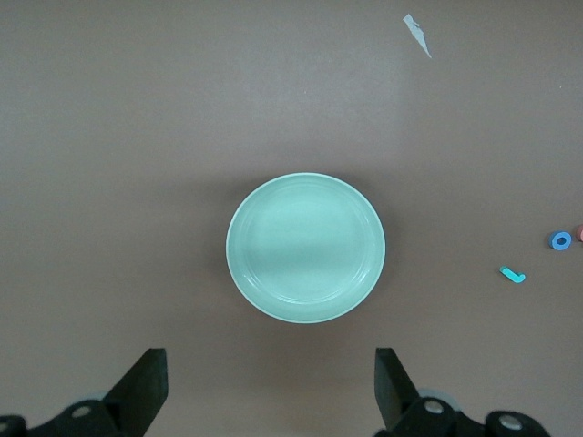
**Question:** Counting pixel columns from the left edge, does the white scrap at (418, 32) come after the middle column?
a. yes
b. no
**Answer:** a

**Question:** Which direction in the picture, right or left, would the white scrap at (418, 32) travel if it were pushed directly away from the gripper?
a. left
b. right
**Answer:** b

